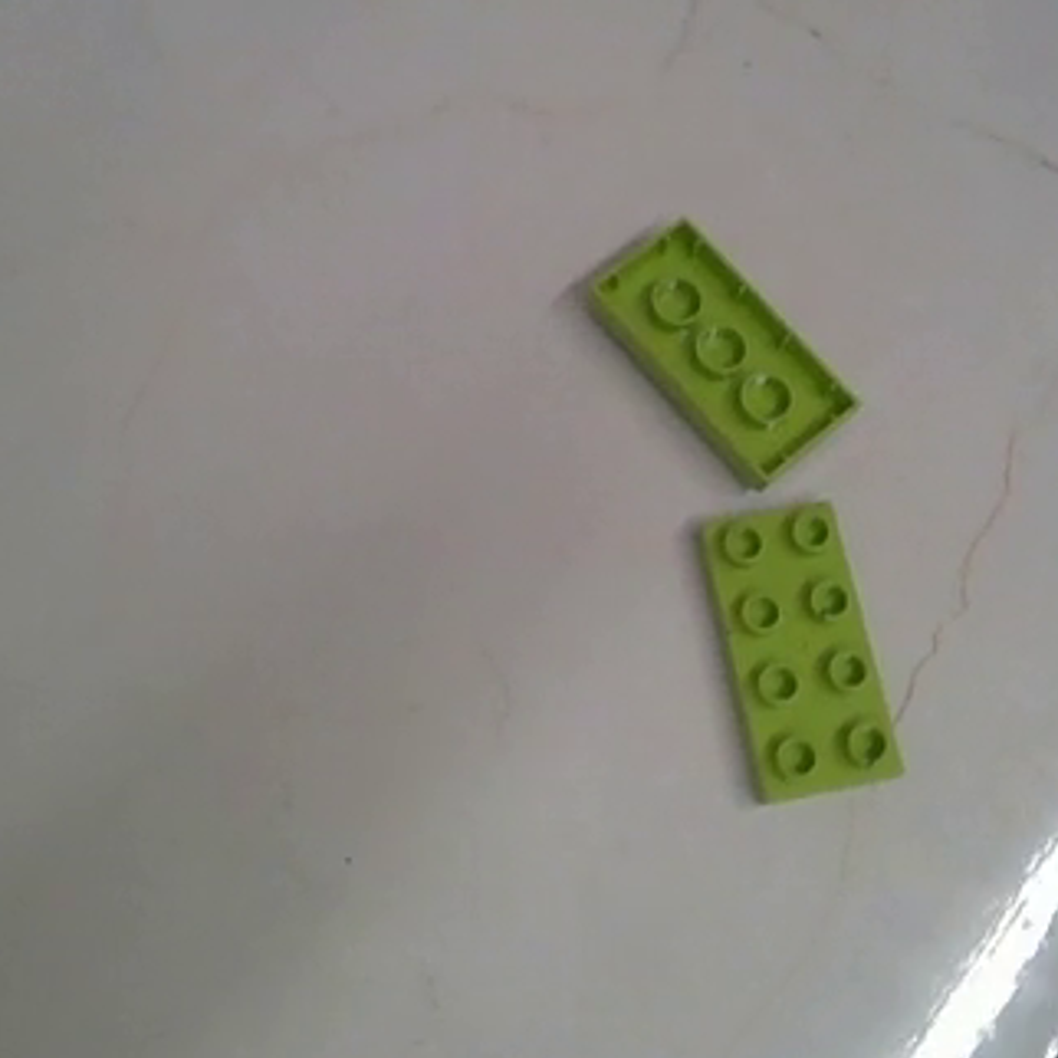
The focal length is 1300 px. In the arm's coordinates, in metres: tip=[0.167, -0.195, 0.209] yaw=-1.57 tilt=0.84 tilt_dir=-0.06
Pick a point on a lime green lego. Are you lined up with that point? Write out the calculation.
Lime green lego: at (678, 310)
Spot straight below the gripper: (485, 921)
Error right in the image ≈ 0.047 m
Error up in the image ≈ 0.140 m
Image right, in the arm's axes = (cos(yaw), sin(yaw)) = (cos(-1.57), sin(-1.57)) = (0.001, -1.000)
Image up, in the arm's axes = (-sin(yaw), cos(yaw)) = (1.000, 0.001)
Move = error right · image right + error up · image up = 0.047 · (0.001, -1.000) + 0.140 · (1.000, 0.001) = (0.140, -0.047) m
Target = tip + move = (0.167, -0.195) + (0.140, -0.047) = (0.307, -0.242) m
Length of the move = √(0.140² + (-0.047)²) = 0.148 m
Lined up (within 0.02 m)? 0.148 ≥ 0.02, so no
